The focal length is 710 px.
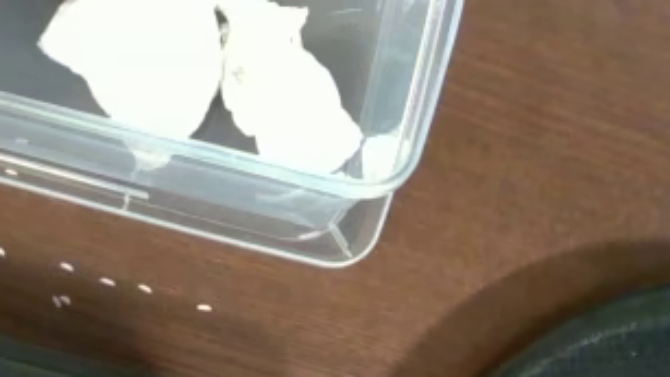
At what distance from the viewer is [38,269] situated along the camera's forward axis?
1.027 feet

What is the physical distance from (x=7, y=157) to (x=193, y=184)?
0.311ft

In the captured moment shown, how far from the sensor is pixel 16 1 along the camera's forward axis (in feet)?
1.144

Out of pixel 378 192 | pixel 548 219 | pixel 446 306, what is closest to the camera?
pixel 378 192

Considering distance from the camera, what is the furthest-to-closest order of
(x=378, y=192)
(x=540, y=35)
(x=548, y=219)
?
(x=540, y=35) → (x=548, y=219) → (x=378, y=192)

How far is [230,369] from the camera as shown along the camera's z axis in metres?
0.316

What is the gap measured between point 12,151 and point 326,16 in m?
0.173

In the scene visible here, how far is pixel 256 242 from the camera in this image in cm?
33.3

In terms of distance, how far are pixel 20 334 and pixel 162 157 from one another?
0.112 m

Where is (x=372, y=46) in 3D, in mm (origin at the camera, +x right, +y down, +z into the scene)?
(17, -72, 375)

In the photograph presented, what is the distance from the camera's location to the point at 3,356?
296 millimetres

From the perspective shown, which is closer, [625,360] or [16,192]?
[16,192]

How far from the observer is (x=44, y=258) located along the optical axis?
12.41 inches

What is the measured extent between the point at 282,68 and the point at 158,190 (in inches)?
3.18

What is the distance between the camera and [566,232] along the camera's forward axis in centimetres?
36.5

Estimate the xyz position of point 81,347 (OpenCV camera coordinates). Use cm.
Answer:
(-11.5, 7.2, 30.6)

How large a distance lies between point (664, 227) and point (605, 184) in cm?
3.5

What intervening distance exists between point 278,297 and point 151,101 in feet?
0.354

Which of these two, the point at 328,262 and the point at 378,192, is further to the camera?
the point at 328,262

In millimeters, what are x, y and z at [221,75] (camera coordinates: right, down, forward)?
(-53, -52, 328)

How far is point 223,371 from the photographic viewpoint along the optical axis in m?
0.315

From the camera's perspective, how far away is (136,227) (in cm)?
32.7

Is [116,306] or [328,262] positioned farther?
[328,262]
